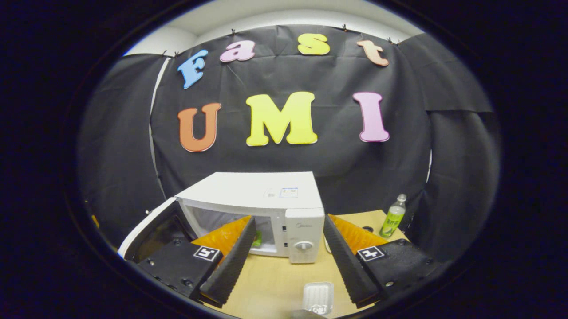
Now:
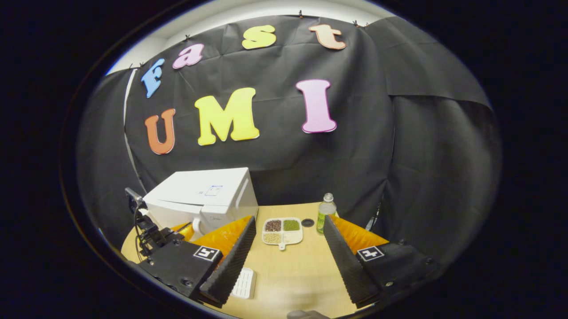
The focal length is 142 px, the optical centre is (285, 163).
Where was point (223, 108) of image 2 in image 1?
[280, 109]
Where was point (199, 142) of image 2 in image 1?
[248, 142]
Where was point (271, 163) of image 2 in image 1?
[327, 171]
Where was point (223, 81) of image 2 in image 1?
[280, 82]
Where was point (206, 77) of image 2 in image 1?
[260, 75]
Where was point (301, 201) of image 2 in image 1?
[349, 212]
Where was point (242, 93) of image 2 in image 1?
[301, 96]
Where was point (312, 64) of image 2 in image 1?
[364, 77]
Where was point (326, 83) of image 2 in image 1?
[379, 96]
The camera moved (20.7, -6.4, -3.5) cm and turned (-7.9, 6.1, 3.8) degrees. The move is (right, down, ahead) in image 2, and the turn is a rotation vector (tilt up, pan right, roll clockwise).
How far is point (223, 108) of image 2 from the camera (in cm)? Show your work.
Same point in image 1: (280, 109)
Lens distortion: too large to triangulate
Depth ≈ 64.8 cm
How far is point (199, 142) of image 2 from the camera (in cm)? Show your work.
Same point in image 1: (248, 142)
Lens distortion: too large to triangulate
Depth ≈ 68.1 cm
